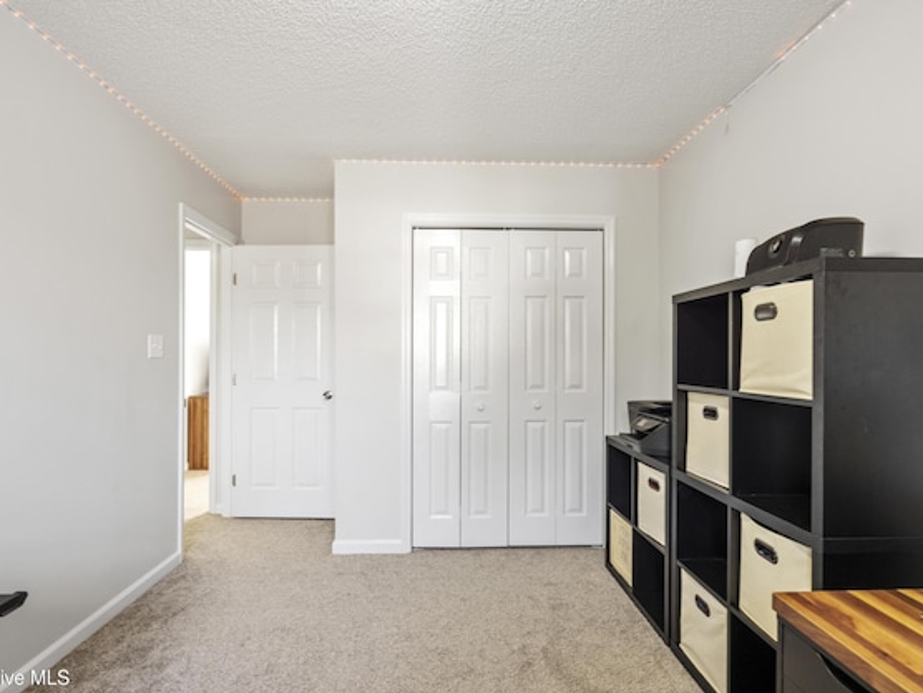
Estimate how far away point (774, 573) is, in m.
1.435
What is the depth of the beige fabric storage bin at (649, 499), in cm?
222.5
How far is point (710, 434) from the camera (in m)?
1.773
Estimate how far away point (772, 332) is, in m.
1.375
